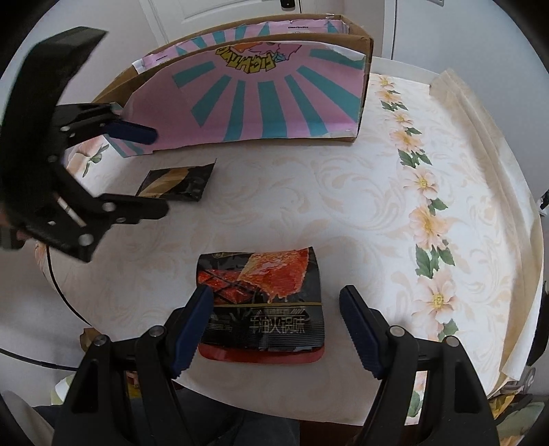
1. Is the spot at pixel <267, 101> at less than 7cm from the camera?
No
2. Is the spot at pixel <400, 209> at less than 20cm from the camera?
Yes
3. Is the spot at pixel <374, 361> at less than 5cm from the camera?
No
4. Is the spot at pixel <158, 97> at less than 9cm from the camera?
No
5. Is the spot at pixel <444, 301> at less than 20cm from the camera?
Yes
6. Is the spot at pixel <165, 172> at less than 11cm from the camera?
No
